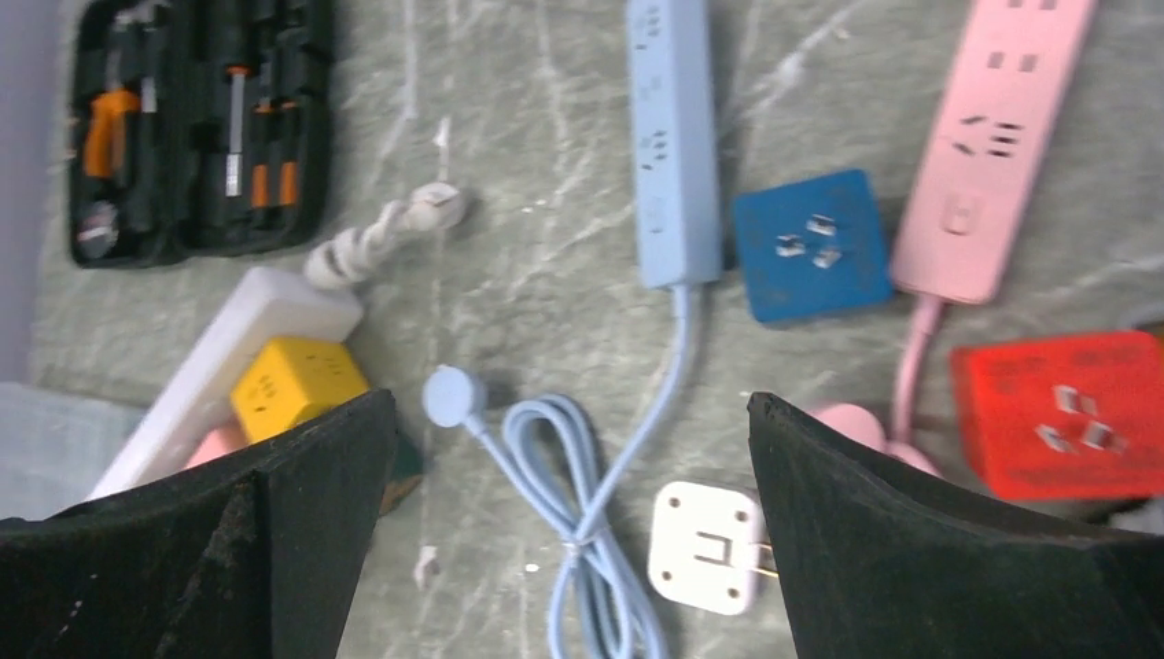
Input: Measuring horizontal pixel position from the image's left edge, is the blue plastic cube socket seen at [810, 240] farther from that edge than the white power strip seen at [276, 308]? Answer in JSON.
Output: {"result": "yes"}
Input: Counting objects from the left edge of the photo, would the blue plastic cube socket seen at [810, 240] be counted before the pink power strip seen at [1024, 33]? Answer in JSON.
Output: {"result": "yes"}
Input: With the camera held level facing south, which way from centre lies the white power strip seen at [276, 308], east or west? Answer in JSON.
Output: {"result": "east"}
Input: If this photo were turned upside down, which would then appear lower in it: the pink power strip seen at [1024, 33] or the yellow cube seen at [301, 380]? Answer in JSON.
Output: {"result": "the pink power strip"}
